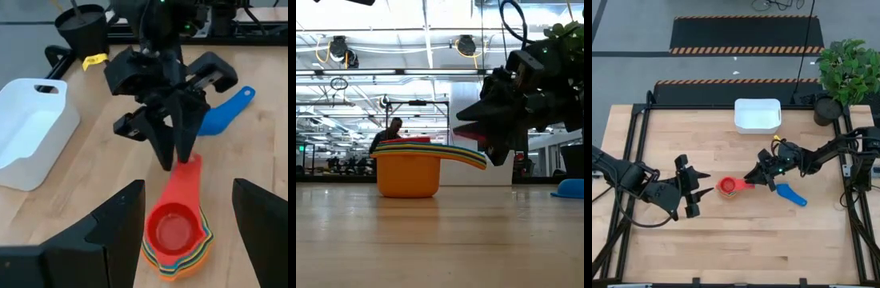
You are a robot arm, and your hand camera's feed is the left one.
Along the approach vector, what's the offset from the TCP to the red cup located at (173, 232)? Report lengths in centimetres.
14.6 centimetres
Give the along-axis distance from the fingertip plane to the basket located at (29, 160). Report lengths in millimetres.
265 millimetres
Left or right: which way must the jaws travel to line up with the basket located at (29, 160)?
Left
